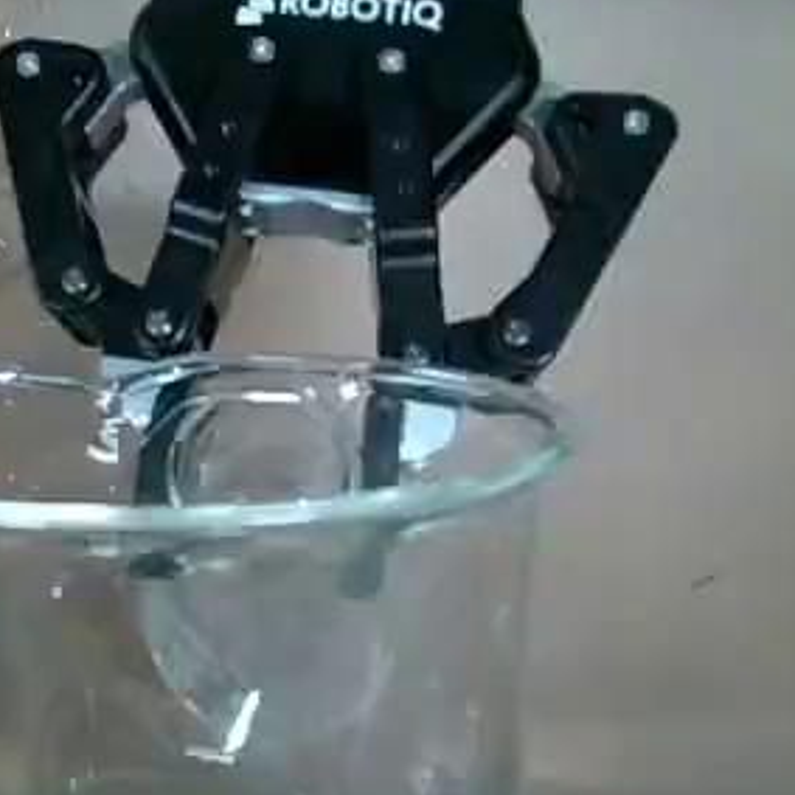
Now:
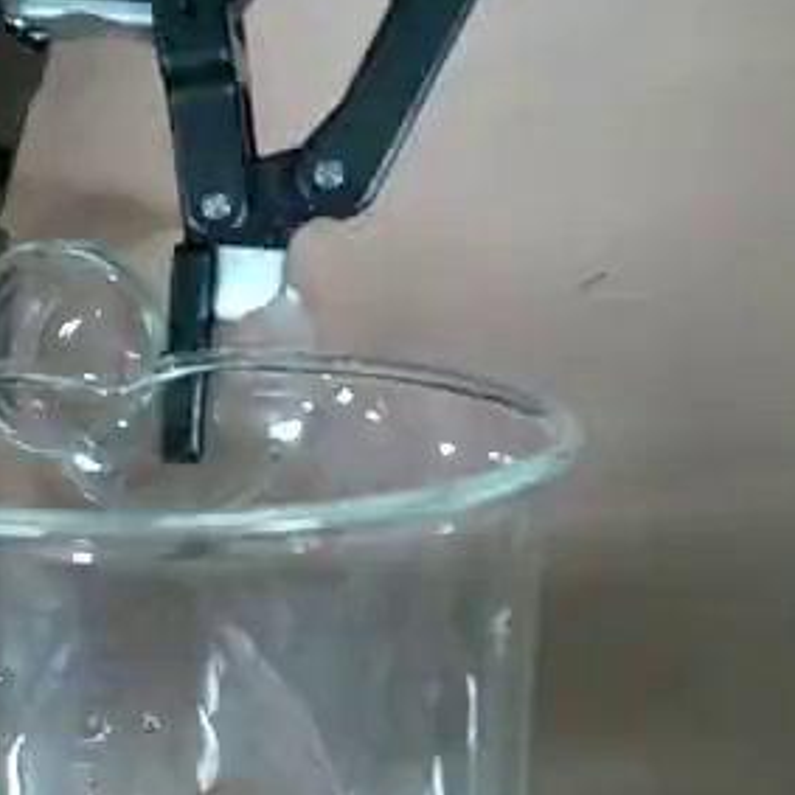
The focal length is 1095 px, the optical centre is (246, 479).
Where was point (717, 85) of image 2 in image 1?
out of view
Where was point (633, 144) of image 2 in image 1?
[731, 461]
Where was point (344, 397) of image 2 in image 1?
hidden
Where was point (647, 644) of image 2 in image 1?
out of view
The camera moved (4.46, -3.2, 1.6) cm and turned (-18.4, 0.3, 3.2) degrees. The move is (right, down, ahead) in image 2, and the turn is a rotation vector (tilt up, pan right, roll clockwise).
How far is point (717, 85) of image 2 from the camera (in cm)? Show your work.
Same point in image 1: out of view, so can't triangulate
Depth by eye ~ 37.5 cm
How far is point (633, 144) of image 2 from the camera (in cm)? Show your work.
Same point in image 1: (731, 461)
Lens distortion: small
Corrected for the turn = (731, 461) rotated by (18.4, -0.3, -3.2) degrees = (743, 66)
Disparity in x = 743 - 633 = 110 px
Pixels from centre = 743 - 246 = 497 px
Depth = (focal length * move right - pixels from centre * move ahead) / disparity = (1095 * 4.46 - 497 * 1.6) / 110 = (4883.7 - 795.2) / 110 = 4088.5 / 110 = 37.2 cm
